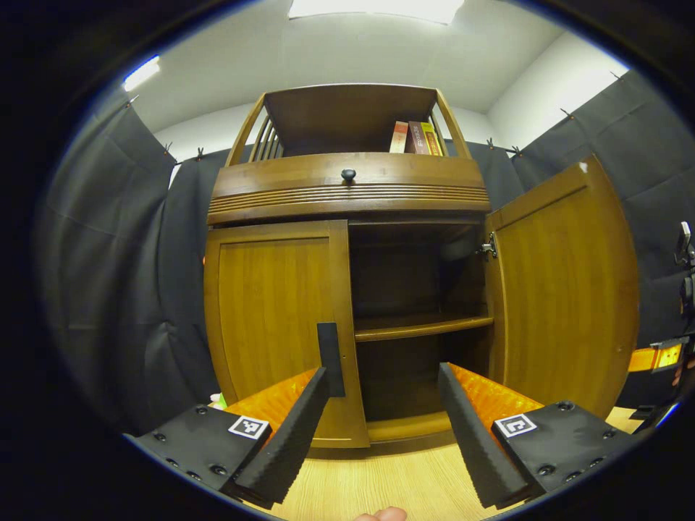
Which one's further back, the brown wooden double-door shoe cabinet at pixel (347, 189) or the dark upright bar handle at pixel (330, 357)? Answer: brown wooden double-door shoe cabinet
How far is the inner wooden shelf at pixel (422, 327) from where the picture was taken, in cm? Digits only. Answer: 39.4
The surface at (564, 225) nearer to the lens than the surface at (299, 280)? Answer: Yes
the surface at (321, 105) or the surface at (565, 289) nearer to camera Answer: surface at (565, 289)
distance from camera to the surface at (338, 141), in cm? Digits only. Answer: 86.5
The surface at (578, 276) or the surface at (552, 193): which one is farther away from the camera? Answer: surface at (552, 193)
